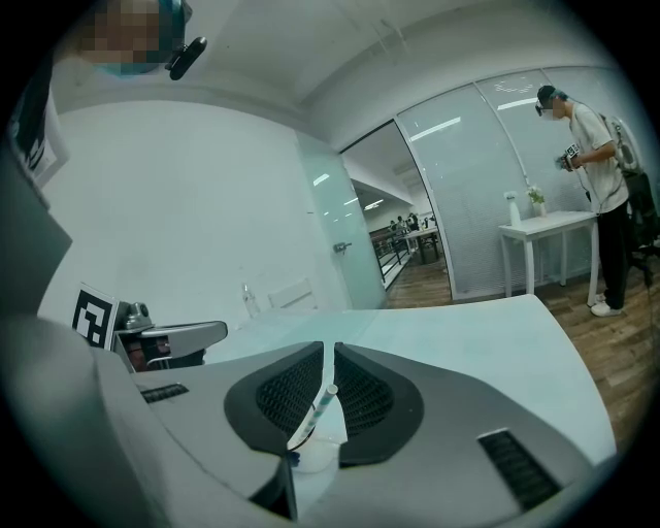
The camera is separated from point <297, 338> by 19.1 inches.
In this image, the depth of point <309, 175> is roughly 56.4 inches.
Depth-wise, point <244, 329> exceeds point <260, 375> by 24.9 inches.
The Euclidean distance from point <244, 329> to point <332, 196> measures 56.7 inches.
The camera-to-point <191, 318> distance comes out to 24.2 inches.
